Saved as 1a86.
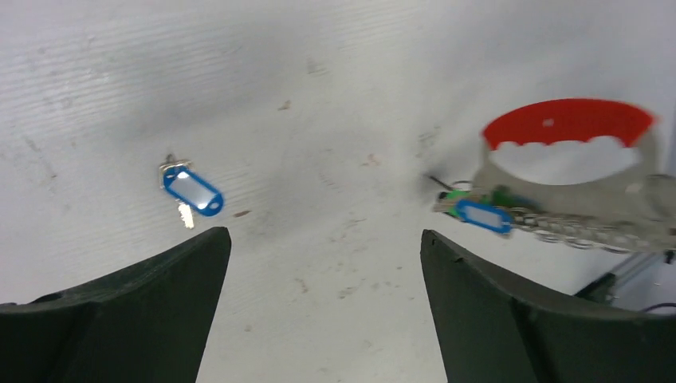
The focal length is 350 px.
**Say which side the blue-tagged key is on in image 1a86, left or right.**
right

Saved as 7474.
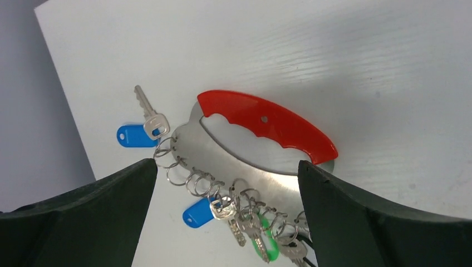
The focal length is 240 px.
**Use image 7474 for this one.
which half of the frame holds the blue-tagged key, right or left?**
left

